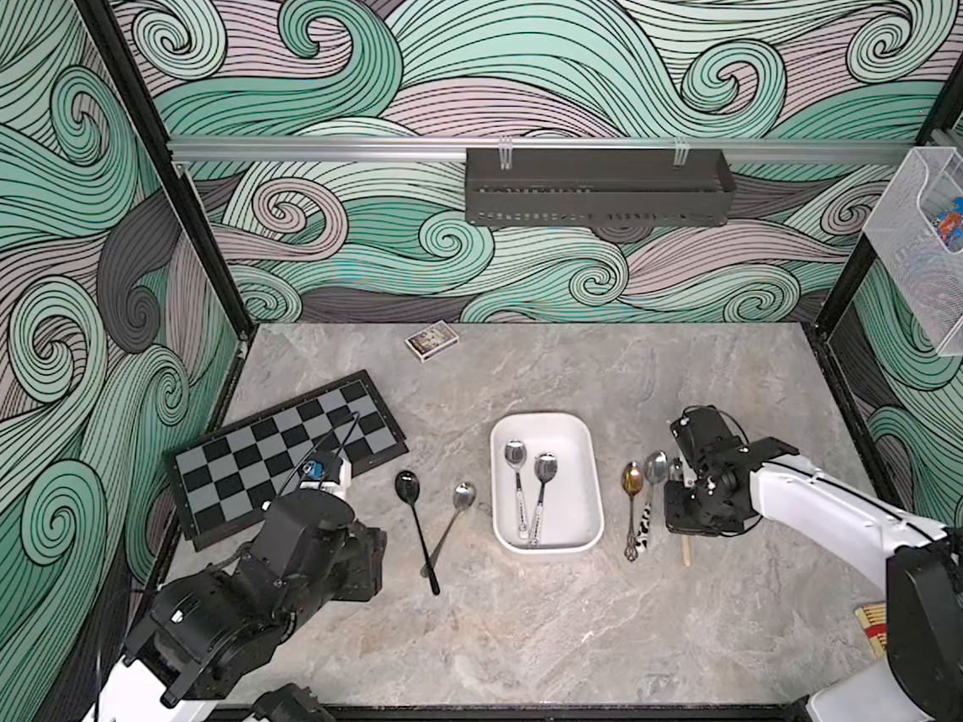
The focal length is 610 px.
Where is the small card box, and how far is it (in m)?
(429, 341), 1.191 m
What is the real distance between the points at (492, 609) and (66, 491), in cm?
58.2
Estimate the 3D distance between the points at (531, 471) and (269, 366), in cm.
55.1
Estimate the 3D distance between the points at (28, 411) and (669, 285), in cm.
103.8
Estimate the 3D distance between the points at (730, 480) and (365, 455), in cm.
58.4
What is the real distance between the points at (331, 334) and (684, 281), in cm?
71.5
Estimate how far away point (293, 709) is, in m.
0.66
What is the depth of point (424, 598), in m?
0.88
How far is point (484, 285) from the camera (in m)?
1.20
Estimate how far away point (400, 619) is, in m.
0.87
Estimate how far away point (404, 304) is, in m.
1.24
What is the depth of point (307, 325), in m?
1.26
